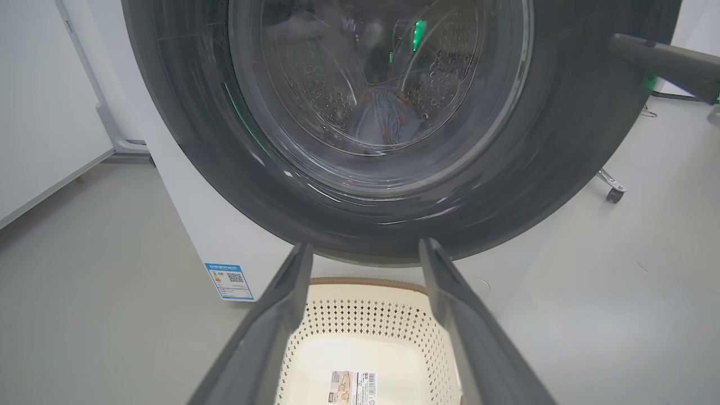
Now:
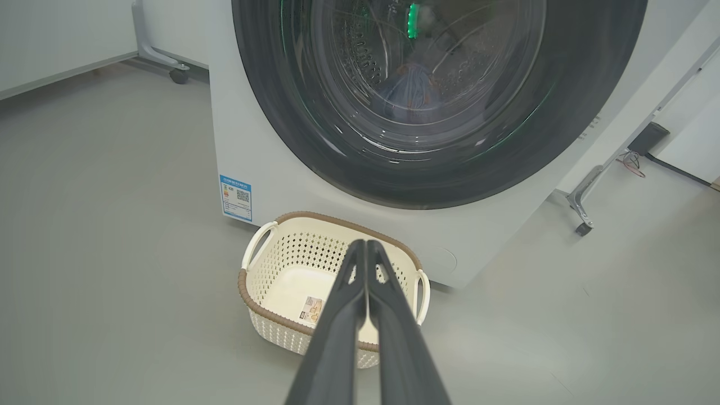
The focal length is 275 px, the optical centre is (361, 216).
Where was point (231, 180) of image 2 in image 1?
[218, 266]
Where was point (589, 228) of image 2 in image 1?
[621, 193]
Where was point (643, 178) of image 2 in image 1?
[655, 118]
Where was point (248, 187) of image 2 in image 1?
[237, 267]
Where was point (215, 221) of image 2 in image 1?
[217, 308]
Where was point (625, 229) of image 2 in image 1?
[659, 181]
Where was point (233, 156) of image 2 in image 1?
[212, 240]
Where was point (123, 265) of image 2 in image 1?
[128, 388]
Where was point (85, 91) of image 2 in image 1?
[70, 202]
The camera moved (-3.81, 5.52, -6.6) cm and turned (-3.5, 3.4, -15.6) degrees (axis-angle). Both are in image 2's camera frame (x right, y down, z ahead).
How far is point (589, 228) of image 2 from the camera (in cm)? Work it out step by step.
Same point in image 1: (621, 193)
Lens distortion: too large to triangulate
Depth: about 105.3 cm
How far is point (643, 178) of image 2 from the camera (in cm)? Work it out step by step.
Same point in image 1: (655, 118)
Lens distortion: too large to triangulate
Depth: about 200.1 cm
